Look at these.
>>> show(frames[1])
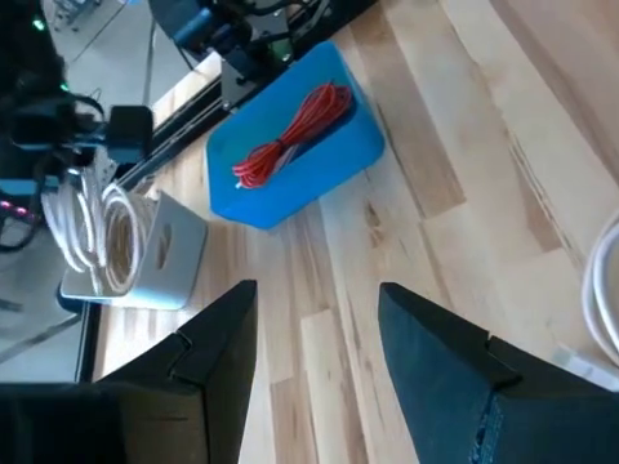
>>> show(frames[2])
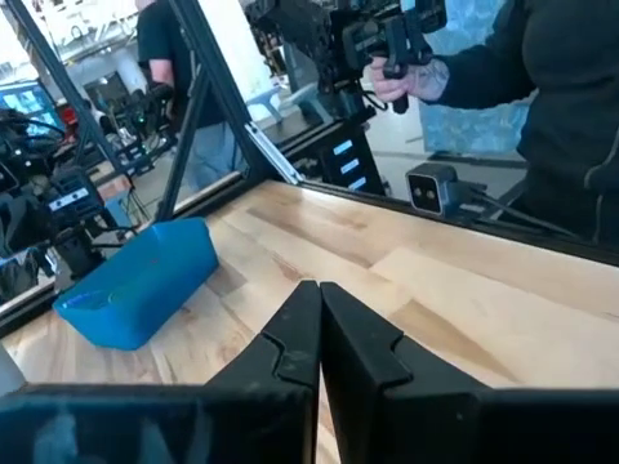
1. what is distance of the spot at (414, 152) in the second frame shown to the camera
2835mm
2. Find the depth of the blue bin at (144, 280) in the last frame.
489mm
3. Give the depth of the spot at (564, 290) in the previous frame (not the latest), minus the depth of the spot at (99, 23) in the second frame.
-2584mm
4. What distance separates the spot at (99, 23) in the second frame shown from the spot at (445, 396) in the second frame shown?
3531mm
